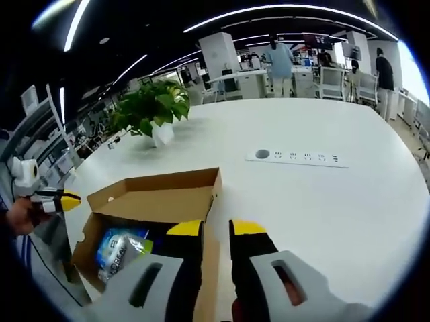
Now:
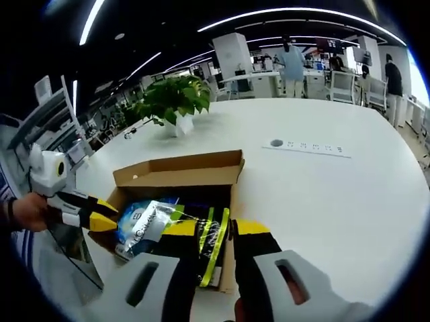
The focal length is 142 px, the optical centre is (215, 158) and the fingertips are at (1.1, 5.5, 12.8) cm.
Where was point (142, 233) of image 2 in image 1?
[117, 266]
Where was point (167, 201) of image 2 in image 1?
[137, 234]
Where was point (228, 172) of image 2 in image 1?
[203, 194]
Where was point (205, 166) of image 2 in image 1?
[181, 186]
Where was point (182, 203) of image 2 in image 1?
[150, 238]
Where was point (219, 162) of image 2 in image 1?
[194, 182]
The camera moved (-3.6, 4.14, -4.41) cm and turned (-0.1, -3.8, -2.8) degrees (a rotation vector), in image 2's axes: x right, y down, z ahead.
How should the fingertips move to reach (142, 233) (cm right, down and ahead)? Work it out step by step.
Same point in image 1: (117, 266)
Lens distortion: too large to triangulate
Depth by eye ~ 18.8 cm
Right of the camera ~ -12.1 cm
Down from the camera ~ 12.5 cm
Offset = (right, down, depth) - fingertips = (-12.1, 12.5, 18.8) - (1.1, 5.5, 12.8) = (-13.2, 7.0, 6.0) cm
If I closed now, would that point be between the fingertips? no
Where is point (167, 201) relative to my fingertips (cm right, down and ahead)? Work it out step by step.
Same point in image 1: (137, 234)
Lens distortion: too large to triangulate
Depth by eye ~ 24.5 cm
Right of the camera ~ -8.9 cm
Down from the camera ~ 8.0 cm
Offset = (right, down, depth) - fingertips = (-8.9, 8.0, 24.5) - (1.1, 5.5, 12.8) = (-10.0, 2.5, 11.7) cm
If I closed now, would that point be between the fingertips? no
